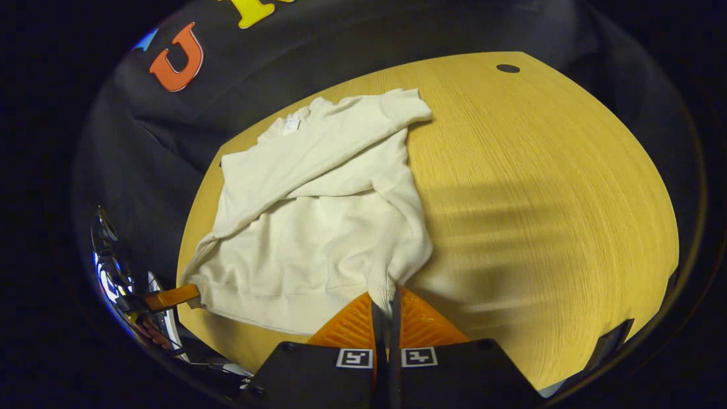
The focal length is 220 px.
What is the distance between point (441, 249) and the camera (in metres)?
0.18

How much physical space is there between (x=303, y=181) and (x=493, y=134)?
268 millimetres

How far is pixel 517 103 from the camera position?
9.15 inches

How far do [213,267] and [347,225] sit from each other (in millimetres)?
266

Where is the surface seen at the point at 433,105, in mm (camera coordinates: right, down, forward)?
(112, -187, 301)

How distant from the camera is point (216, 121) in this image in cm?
60.6

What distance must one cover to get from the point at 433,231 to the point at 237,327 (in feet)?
1.05

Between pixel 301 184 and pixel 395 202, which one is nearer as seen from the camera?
pixel 395 202

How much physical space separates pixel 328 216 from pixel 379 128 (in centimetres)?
15.5

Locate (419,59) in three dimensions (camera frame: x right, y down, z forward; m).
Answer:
(0.137, -0.441, 0.423)

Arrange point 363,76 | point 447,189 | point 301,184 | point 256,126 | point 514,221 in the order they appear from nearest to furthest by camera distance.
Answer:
point 514,221
point 447,189
point 301,184
point 363,76
point 256,126

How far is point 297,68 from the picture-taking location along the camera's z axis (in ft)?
1.51

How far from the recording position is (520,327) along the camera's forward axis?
113 mm

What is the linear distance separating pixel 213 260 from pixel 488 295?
0.40 metres

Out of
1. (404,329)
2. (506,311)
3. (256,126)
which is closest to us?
(404,329)

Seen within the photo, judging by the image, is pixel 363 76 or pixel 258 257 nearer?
pixel 258 257

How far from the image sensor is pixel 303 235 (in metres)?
0.25

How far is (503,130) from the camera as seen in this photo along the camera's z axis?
22.1cm

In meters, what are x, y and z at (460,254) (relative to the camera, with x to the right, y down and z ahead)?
(0.088, 0.053, 0.175)

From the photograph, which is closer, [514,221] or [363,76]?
[514,221]

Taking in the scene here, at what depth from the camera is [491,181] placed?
0.644ft

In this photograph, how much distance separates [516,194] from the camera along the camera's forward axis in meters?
0.18

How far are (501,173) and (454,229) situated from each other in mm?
91
